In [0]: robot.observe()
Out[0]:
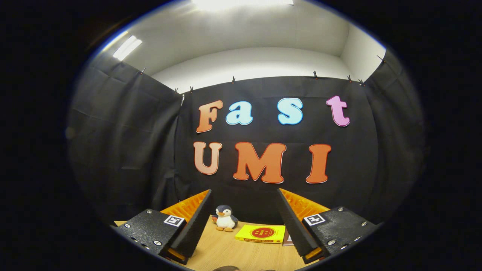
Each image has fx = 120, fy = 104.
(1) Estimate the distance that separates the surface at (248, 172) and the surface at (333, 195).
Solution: Roughly 0.662 meters
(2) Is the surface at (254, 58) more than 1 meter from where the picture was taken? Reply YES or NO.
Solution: YES
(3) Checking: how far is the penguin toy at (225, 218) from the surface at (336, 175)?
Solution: Roughly 0.787 meters
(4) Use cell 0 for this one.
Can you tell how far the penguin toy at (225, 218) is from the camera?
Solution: Roughly 0.596 meters
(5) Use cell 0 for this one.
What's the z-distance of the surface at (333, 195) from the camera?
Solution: Roughly 0.604 meters
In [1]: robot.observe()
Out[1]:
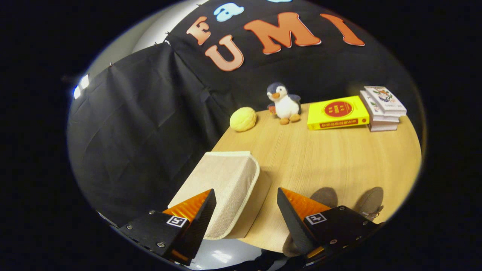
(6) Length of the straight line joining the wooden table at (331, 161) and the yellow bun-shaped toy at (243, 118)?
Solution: Roughly 0.503 meters
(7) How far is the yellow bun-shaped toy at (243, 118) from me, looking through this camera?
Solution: Roughly 0.672 meters
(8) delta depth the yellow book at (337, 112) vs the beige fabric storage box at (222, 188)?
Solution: Roughly 0.135 meters
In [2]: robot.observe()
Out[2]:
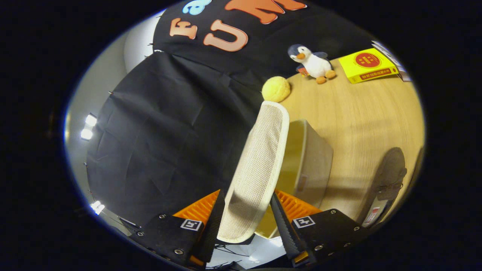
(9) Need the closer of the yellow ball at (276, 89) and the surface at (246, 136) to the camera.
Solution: The yellow ball at (276, 89)
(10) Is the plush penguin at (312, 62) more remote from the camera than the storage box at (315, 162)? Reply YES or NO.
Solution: YES
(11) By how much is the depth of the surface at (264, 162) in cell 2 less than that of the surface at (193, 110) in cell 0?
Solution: 1.098 meters
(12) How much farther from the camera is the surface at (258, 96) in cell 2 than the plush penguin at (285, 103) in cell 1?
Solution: 0.533 meters
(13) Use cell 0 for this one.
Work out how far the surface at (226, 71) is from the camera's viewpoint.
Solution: Roughly 1.510 meters
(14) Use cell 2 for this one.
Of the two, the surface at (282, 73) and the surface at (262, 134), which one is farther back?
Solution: The surface at (282, 73)
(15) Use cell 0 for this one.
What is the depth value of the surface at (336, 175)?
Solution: Roughly 0.638 meters
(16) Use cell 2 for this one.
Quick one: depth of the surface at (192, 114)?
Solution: Roughly 0.880 meters
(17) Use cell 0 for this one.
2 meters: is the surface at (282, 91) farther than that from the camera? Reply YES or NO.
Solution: NO
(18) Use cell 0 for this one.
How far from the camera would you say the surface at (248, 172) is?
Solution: Roughly 0.853 meters
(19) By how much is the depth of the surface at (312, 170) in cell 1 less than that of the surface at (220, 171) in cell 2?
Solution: 0.595 meters
